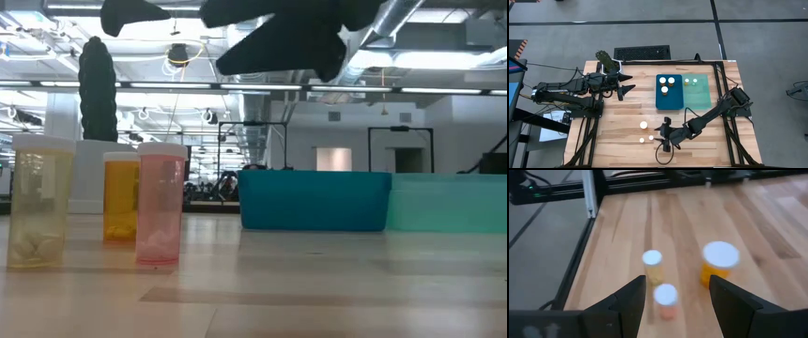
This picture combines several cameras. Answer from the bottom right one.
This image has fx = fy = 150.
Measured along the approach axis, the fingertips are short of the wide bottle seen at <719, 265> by 73 millimetres.
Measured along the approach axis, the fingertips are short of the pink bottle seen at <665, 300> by 42 millimetres.
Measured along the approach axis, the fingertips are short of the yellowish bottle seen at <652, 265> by 88 millimetres.
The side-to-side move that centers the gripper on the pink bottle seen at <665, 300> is 5 millimetres left.
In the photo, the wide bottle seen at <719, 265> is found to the right of the gripper.
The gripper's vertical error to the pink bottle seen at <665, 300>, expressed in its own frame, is 50 millimetres down.
